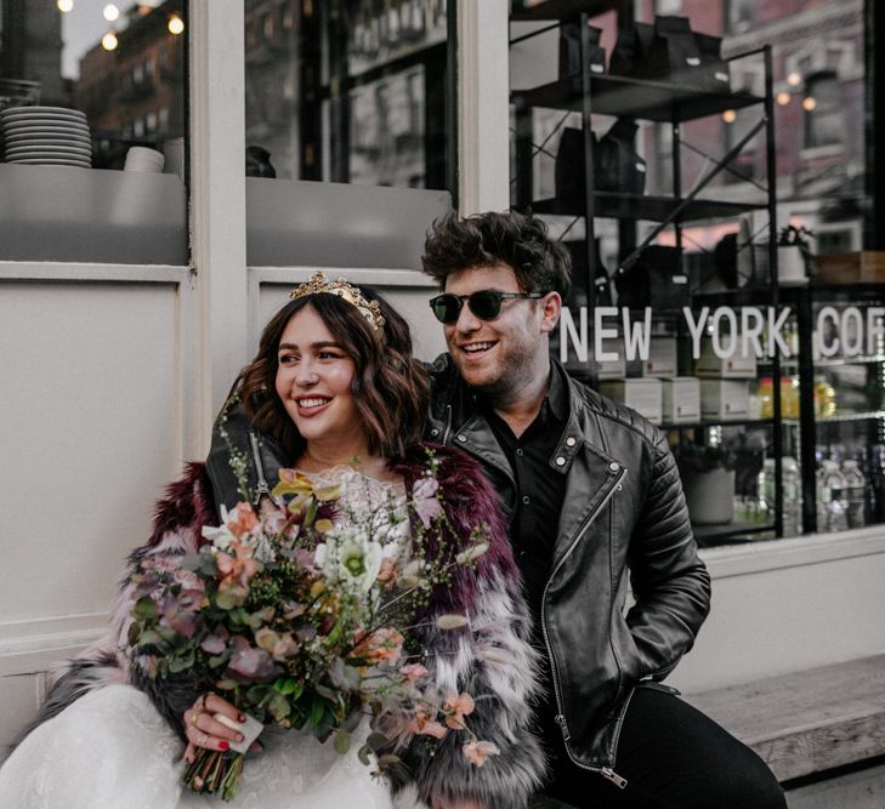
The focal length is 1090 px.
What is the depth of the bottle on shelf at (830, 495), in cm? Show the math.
Endpoints: (830, 459), (833, 532)
Real size ≈ 31.4 cm
Size in the image = √((833 - 830)² + (532 - 459)²) = 73 px
Depth = focal length · real size / size in the image = 1090 · 31.4 / 73 = 468.8 cm
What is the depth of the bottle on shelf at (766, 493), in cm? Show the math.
Endpoints: (767, 458), (767, 517)
Real size ≈ 24.2 cm
Size in the image = 517 - 458 = 59 px
Depth = focal length · real size / size in the image = 1090 · 24.2 / 59 = 447.1 cm
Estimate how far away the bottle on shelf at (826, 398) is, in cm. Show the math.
Endpoints: (824, 378), (826, 418)
Real size ≈ 17.7 cm
Size in the image = √((826 - 824)² + (418 - 378)²) = 40 px
Depth = focal length · real size / size in the image = 1090 · 17.7 / 40 = 482.3 cm
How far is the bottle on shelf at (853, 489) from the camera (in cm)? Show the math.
Endpoints: (851, 458), (857, 527)
Real size ≈ 30.6 cm
Size in the image = √((857 - 851)² + (527 - 458)²) = 69 px
Depth = focal length · real size / size in the image = 1090 · 30.6 / 69 = 483.4 cm
